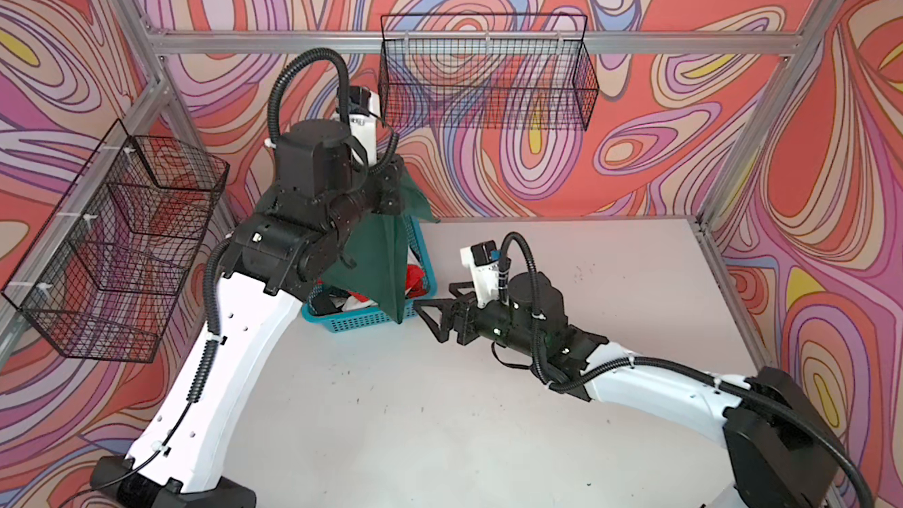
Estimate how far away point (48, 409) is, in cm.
70.2
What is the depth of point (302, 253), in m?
0.451
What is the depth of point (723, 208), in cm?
123.0
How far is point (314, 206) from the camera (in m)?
0.474
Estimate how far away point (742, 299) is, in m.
1.150
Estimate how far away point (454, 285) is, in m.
0.828
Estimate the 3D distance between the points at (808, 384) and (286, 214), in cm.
98.5
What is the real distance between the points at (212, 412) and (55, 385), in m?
0.486
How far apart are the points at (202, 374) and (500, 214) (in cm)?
97.0
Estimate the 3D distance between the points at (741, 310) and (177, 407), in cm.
114.6
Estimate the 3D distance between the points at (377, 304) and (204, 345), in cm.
51.7
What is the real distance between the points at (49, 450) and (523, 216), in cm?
103.5
